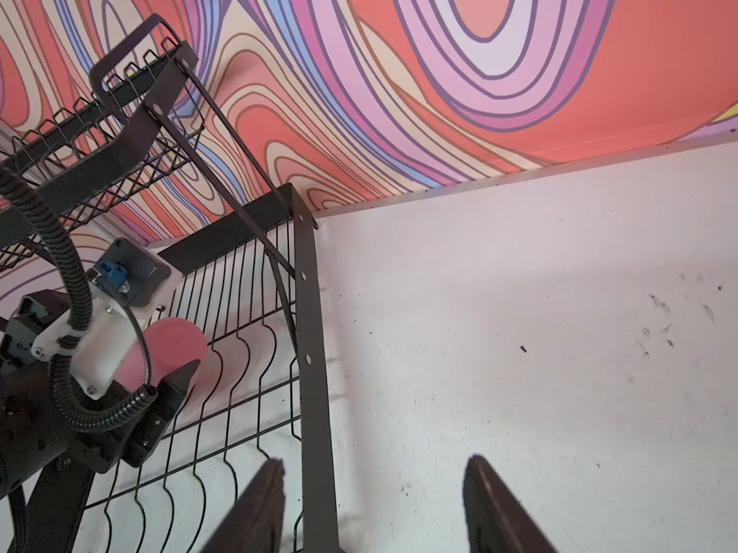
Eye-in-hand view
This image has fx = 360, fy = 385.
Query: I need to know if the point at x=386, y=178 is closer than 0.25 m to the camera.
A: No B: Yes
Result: A
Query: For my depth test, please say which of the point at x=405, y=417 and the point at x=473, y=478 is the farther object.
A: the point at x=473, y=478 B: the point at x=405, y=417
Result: B
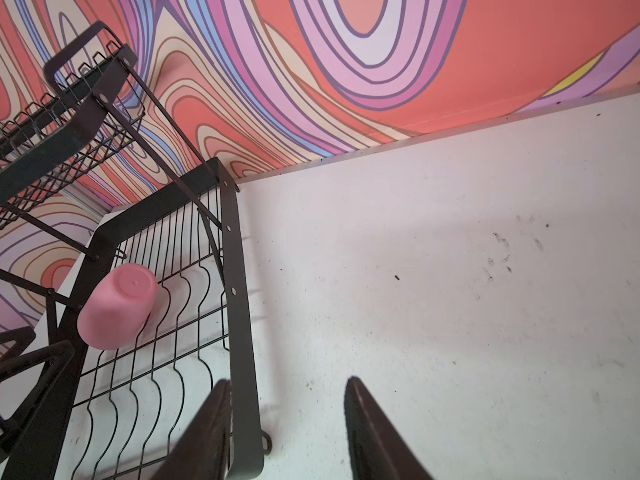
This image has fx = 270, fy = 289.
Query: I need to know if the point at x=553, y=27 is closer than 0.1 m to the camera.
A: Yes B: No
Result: B
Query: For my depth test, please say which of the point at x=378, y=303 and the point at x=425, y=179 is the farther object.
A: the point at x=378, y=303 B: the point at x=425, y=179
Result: B
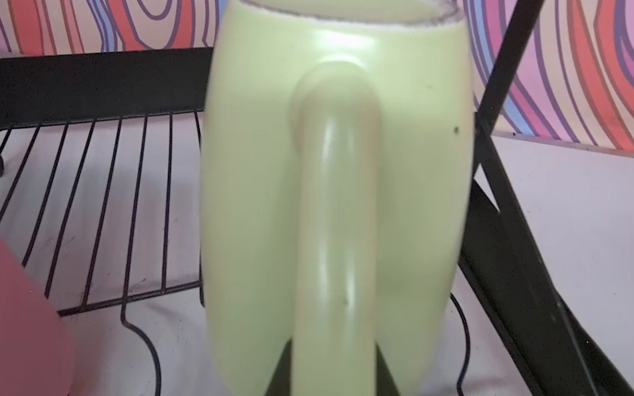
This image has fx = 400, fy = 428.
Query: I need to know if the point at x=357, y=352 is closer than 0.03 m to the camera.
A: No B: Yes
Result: A
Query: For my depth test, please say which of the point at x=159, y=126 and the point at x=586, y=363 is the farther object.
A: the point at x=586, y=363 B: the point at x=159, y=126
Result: B
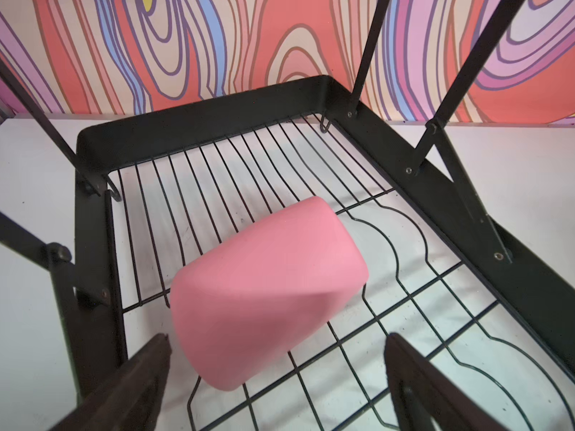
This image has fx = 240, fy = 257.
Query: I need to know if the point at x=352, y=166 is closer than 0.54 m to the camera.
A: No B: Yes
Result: B
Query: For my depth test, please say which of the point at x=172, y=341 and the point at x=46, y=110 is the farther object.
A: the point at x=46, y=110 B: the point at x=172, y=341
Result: A
